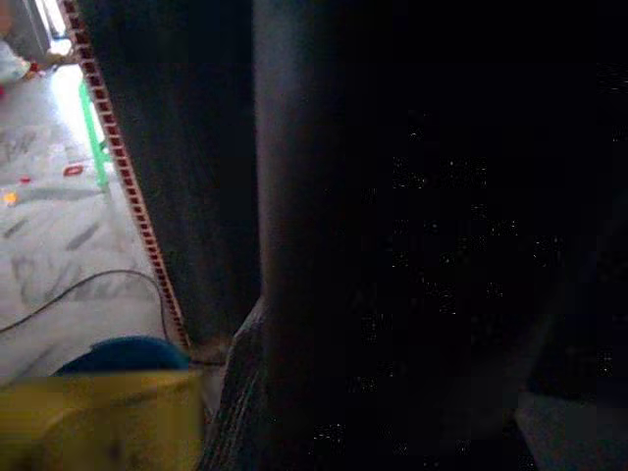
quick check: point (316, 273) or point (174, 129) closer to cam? point (316, 273)
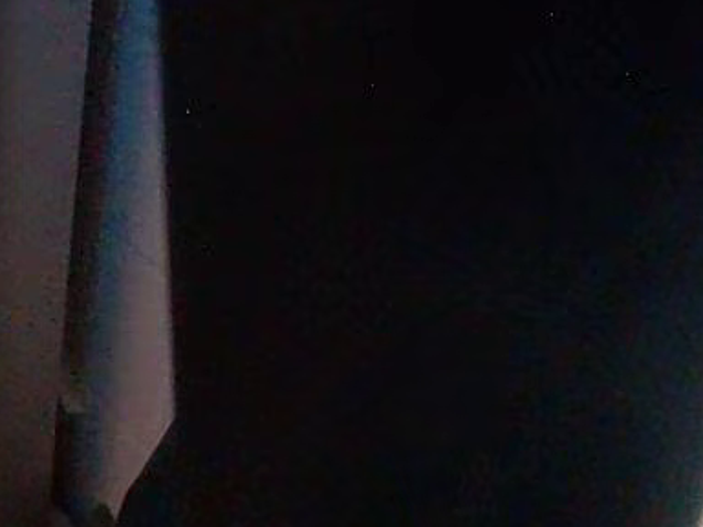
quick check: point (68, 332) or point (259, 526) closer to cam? point (259, 526)
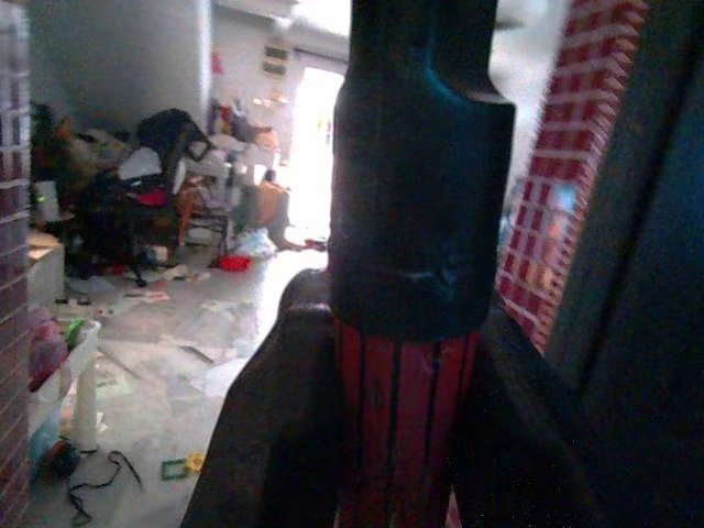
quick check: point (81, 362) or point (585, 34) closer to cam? point (585, 34)
